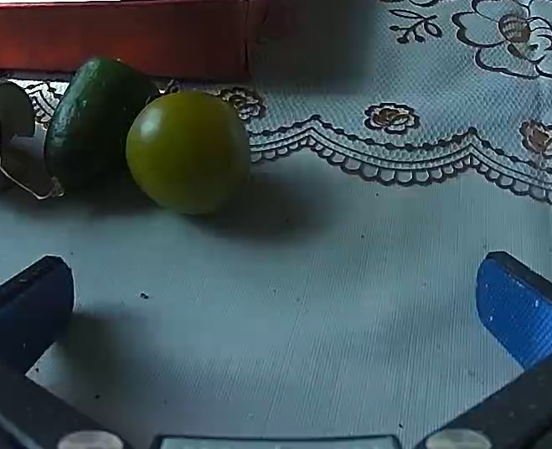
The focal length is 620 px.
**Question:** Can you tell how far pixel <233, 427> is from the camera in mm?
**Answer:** 140

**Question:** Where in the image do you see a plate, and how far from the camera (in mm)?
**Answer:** not visible

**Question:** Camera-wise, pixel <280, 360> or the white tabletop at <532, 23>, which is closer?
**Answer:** pixel <280, 360>

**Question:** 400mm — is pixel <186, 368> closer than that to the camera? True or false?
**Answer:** true

